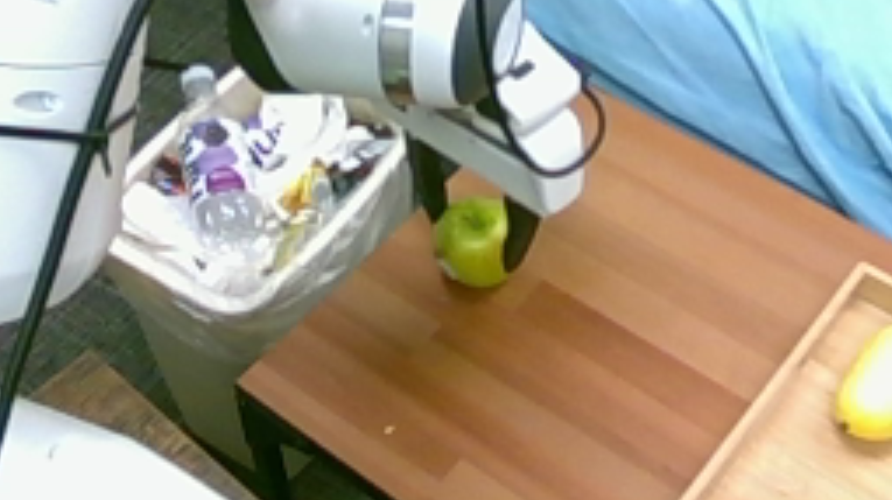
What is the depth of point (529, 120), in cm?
94.5
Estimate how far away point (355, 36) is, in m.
0.85
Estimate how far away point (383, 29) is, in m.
0.84
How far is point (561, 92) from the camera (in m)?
0.96
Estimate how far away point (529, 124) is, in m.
0.95
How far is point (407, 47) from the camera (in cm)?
84.2
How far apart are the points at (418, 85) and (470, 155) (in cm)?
18.4
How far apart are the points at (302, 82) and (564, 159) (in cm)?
20.8
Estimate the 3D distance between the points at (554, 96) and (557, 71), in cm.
2.2
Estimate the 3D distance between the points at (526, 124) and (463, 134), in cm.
9.1
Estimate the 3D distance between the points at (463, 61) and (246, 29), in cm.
13.5
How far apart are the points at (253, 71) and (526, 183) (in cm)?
22.7
